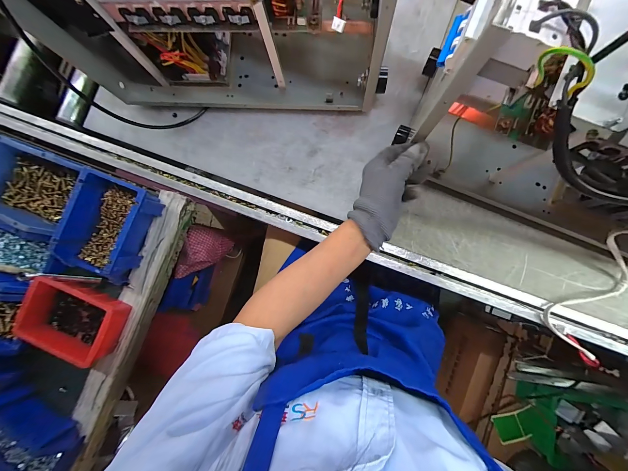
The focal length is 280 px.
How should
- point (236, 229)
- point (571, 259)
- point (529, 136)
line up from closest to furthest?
point (529, 136) → point (571, 259) → point (236, 229)

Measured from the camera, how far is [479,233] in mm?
467

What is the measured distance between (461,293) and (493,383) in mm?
573

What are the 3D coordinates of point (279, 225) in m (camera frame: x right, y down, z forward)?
(-0.062, -0.019, 0.496)

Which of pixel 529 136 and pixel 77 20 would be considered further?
pixel 77 20

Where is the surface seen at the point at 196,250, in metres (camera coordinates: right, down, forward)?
(-0.272, 0.034, 0.638)

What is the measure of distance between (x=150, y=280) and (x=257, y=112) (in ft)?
1.163

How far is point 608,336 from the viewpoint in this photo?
0.448 meters

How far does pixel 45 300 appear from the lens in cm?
45.0

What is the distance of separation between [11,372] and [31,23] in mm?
535

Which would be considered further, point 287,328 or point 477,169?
point 477,169

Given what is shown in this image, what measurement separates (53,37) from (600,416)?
4.288 ft

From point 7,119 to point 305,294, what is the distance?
0.668 meters

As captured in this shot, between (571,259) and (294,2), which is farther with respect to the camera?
(571,259)

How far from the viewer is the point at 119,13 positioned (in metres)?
0.361

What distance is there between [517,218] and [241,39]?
571 mm

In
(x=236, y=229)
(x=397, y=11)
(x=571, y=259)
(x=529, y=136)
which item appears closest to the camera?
(x=529, y=136)

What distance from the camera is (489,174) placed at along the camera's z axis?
45.5cm

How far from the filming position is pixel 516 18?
0.207 metres

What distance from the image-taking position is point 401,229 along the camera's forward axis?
1.544 ft

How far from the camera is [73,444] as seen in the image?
1.491 ft

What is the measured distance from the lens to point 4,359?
18.01 inches

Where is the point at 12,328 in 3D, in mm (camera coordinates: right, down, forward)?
(-497, 154, 455)
